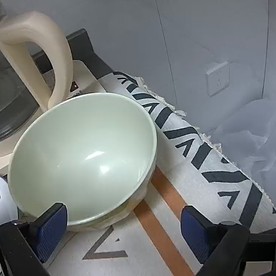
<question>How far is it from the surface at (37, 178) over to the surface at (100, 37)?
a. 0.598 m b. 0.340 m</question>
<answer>b</answer>
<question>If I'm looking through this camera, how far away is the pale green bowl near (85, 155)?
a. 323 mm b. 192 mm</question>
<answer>a</answer>
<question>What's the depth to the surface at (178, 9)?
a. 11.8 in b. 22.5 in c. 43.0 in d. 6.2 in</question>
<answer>b</answer>
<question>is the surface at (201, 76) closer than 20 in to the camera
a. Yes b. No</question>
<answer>b</answer>
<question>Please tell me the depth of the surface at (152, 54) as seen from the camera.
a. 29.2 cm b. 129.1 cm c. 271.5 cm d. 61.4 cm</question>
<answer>d</answer>
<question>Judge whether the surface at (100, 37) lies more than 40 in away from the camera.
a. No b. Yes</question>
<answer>a</answer>
